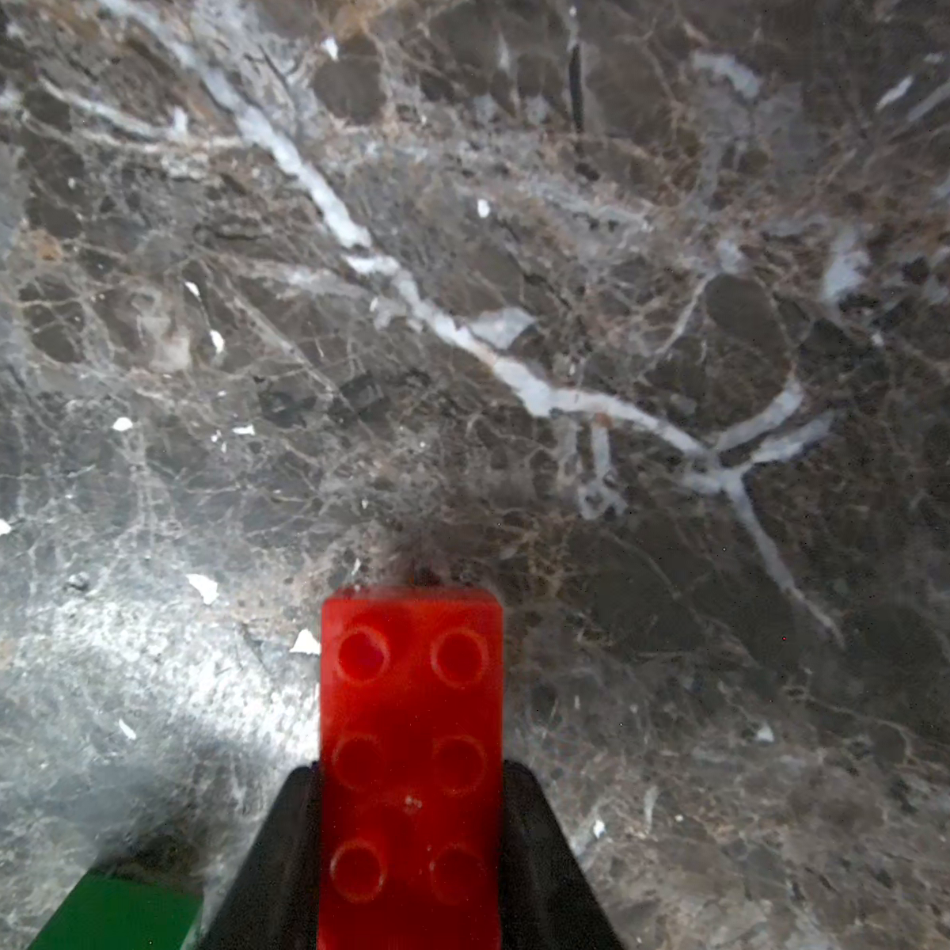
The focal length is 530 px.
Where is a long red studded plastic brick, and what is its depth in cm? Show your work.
Position in the image: (410, 746)
Edges: (322, 768), (500, 770)
Span in pixels = sqrt((500 - 322)**2 + (770 - 768)**2) = 178 px
Actual span ~ 2.9 cm
Distance = focal length * actual span / span in pixels = 530 * 2.9 / 178 = 8.6 cm
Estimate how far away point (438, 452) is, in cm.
12.4
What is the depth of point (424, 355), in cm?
12.2
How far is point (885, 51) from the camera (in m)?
0.112
